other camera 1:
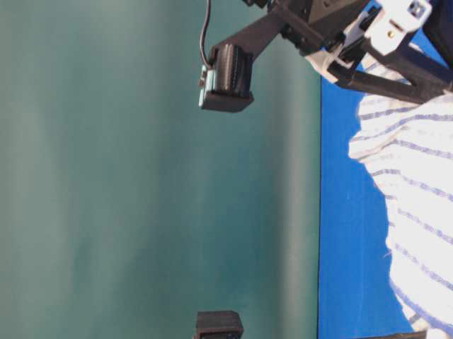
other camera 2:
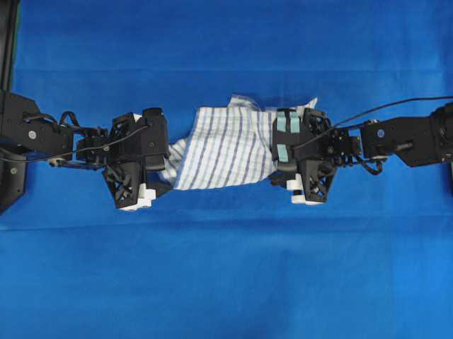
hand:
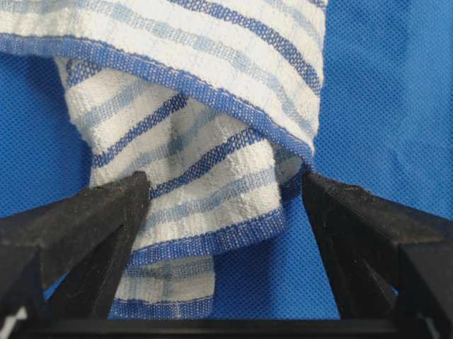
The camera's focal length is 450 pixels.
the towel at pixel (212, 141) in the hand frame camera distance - 13.7 centimeters
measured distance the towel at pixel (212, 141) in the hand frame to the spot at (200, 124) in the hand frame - 0.7 centimeters
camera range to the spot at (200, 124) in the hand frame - 13.9 centimeters
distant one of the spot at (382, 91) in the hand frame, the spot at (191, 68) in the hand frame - the spot at (382, 91) in the hand frame
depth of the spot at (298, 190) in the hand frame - 16.4 centimeters
